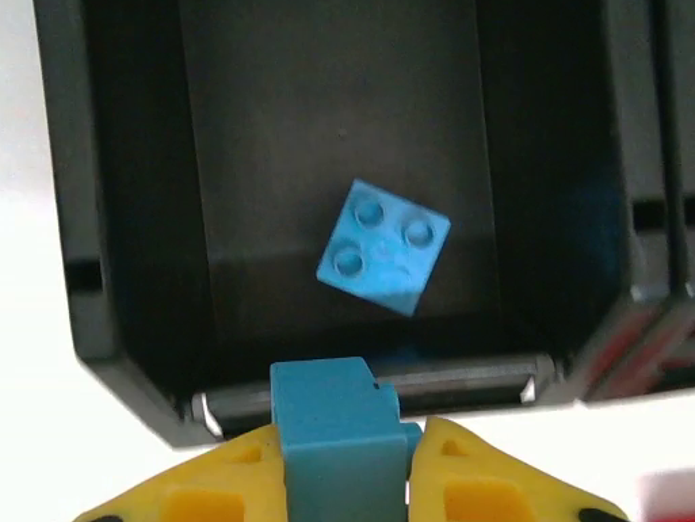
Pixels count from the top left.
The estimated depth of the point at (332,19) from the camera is 6.9 in.
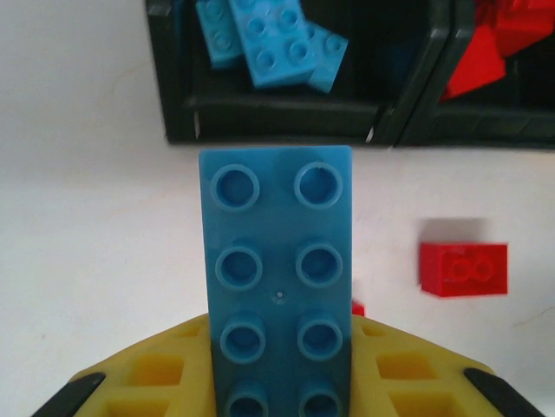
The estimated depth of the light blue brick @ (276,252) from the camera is 2.8 in.
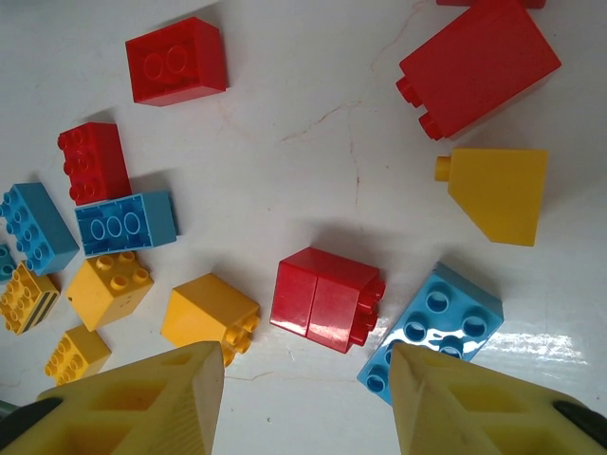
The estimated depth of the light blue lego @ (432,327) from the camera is 6.0 in.
